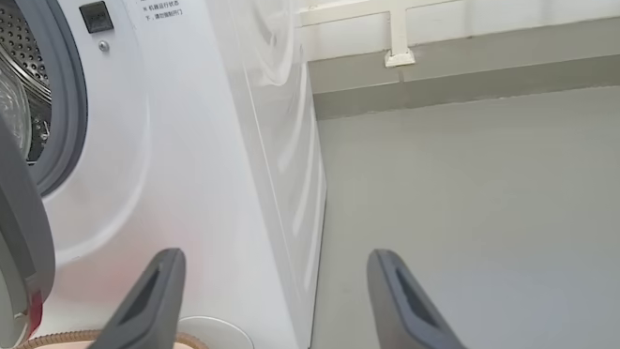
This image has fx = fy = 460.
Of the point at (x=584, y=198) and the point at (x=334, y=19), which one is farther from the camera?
point at (x=334, y=19)
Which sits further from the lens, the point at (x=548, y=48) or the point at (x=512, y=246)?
point at (x=548, y=48)
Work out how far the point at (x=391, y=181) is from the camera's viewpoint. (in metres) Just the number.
0.881
